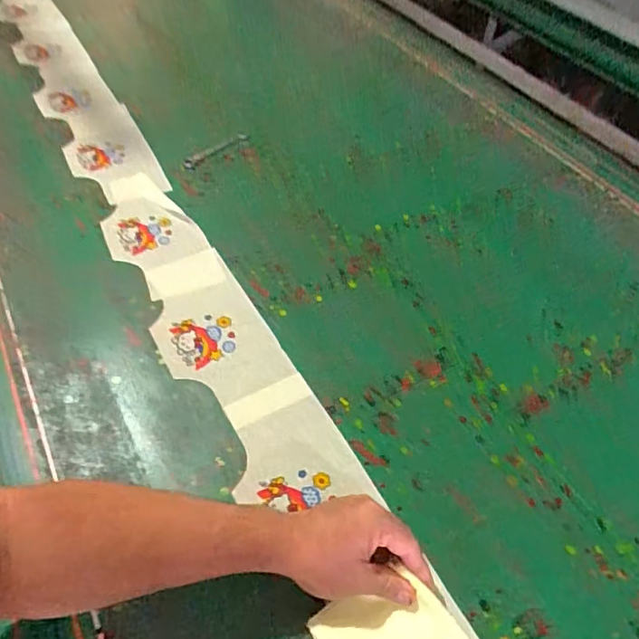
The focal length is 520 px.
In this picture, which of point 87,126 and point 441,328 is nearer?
point 441,328

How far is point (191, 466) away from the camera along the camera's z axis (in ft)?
1.86

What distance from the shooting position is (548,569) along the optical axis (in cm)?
53.4

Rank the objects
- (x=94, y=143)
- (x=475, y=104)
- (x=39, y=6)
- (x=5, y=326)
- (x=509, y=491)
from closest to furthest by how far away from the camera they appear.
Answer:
(x=509, y=491)
(x=5, y=326)
(x=94, y=143)
(x=475, y=104)
(x=39, y=6)

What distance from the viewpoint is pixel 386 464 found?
0.59 metres

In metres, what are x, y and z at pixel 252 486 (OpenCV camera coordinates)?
(-0.072, 0.180, 0.559)

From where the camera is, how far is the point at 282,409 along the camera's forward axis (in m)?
0.61

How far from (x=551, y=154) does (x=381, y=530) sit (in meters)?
0.81

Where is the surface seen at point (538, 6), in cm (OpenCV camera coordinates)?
(63.4, -90.3, 149.8)

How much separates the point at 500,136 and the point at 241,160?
502mm

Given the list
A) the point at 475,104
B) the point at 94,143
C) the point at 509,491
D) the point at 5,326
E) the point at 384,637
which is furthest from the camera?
the point at 475,104

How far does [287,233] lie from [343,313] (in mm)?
184

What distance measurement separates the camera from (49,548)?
38.3 centimetres

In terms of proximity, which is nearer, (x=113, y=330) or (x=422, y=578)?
(x=422, y=578)

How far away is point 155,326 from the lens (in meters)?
0.68

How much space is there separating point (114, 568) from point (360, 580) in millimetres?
206

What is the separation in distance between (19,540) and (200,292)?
397 millimetres

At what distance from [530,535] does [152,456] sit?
0.42 meters

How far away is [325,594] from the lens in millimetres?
453

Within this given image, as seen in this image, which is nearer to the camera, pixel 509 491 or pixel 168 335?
pixel 509 491

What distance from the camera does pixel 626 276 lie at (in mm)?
784

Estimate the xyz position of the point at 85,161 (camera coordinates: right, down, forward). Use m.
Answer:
(-0.400, -0.270, 0.887)

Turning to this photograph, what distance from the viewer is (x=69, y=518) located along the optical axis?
0.39 m
